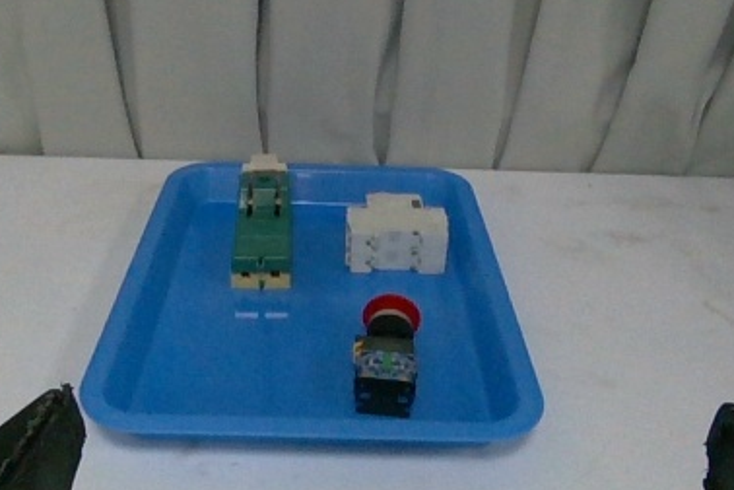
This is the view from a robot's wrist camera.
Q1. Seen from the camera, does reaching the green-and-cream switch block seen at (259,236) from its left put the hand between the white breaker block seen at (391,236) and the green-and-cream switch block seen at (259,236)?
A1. no

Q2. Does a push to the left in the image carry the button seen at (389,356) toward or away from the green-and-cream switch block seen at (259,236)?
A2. toward

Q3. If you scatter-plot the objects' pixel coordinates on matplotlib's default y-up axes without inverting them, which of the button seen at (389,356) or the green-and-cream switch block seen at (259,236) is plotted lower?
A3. the green-and-cream switch block

